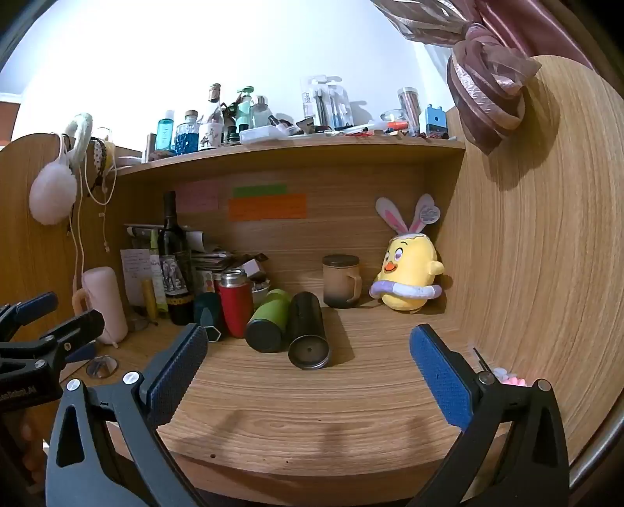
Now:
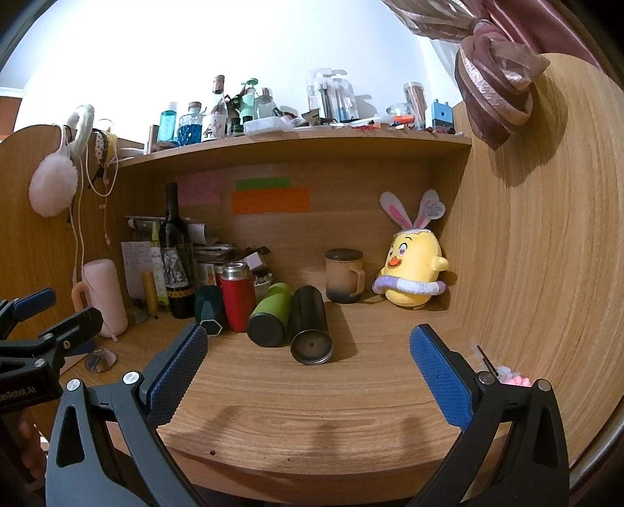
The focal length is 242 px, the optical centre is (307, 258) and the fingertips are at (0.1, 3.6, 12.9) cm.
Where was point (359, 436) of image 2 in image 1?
[357, 439]
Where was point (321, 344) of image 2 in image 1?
[318, 349]
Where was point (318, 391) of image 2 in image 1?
[316, 395]
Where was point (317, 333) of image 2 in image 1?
[314, 338]
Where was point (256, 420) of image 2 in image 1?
[256, 423]
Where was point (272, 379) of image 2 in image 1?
[271, 384]
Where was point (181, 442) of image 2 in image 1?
[182, 446]
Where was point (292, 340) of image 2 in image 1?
[290, 346]
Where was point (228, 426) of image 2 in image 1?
[228, 430]
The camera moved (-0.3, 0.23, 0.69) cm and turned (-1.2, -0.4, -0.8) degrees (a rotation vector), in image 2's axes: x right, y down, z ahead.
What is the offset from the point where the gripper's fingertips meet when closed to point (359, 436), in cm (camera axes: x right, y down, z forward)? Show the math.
In image 1: (357, 439)
Lens distortion: too large to triangulate
Depth by eye ≈ 20.1 cm
Right of the camera ≈ 5.5 cm
Down from the camera ≈ 19.0 cm
From the fingertips = (right, down, depth) − fingertips = (5.5, 19.0, 20.1) − (0.1, 3.6, 12.9) = (5.4, 15.4, 7.2) cm
Between the fingers? no
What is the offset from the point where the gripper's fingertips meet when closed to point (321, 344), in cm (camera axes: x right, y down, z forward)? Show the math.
In image 1: (318, 349)
Lens distortion: small
Corrected for the turn = (318, 349) rotated by (1.2, 0.4, 0.8) degrees = (318, 343)
Parallax in x = 318 − 321 = -3 px, too small to triangulate
Depth by eye ≈ 33.8 cm
Right of the camera ≈ 2.0 cm
Down from the camera ≈ 12.5 cm
From the fingertips = (right, down, depth) − fingertips = (2.0, 12.5, 33.8) − (0.1, 3.6, 12.9) = (1.9, 8.9, 20.9) cm
Between the fingers? no
